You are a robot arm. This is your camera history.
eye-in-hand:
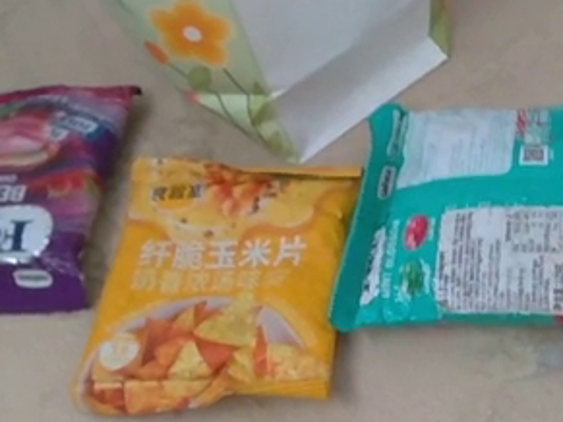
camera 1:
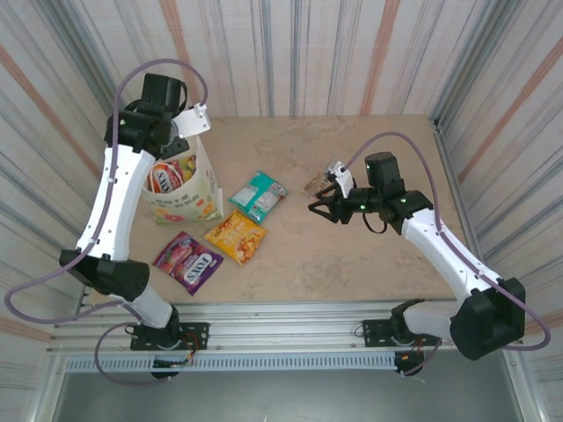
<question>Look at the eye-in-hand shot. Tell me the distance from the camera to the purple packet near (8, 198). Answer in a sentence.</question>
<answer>I'd say 43.5cm.</answer>
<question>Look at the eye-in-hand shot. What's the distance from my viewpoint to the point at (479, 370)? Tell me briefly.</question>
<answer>33.2cm, roughly.</answer>
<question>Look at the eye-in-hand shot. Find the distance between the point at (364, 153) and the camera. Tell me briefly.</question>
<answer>Depth: 42.8cm.</answer>
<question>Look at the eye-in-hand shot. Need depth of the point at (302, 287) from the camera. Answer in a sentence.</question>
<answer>The depth is 35.9cm.</answer>
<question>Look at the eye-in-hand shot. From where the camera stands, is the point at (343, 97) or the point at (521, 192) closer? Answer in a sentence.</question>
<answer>The point at (521, 192) sits closer.</answer>
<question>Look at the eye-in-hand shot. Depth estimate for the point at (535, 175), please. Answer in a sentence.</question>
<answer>It's 34.2cm away.</answer>
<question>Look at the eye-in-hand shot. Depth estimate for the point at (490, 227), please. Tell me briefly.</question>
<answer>33.4cm or so.</answer>
